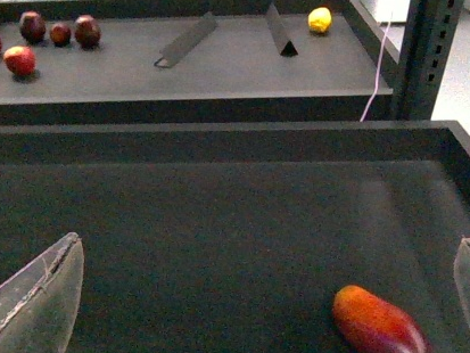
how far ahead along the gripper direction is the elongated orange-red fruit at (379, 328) 242 mm
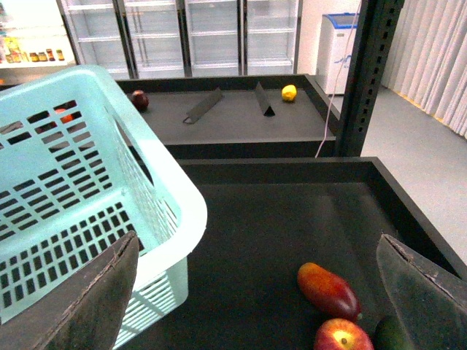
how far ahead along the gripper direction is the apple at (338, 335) 163 mm
